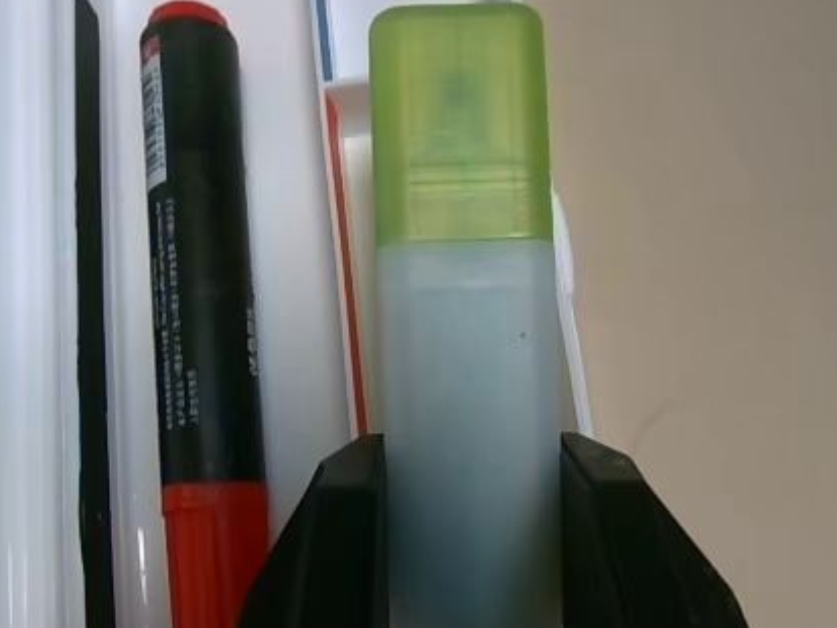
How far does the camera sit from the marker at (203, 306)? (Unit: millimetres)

Its depth is about 136 millimetres.

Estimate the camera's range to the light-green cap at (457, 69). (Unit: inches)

It's roughly 4.4 inches from the lens.

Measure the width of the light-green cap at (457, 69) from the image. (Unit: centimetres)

2.5 centimetres or so.

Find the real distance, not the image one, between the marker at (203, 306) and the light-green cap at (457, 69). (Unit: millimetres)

Just about 56 millimetres.

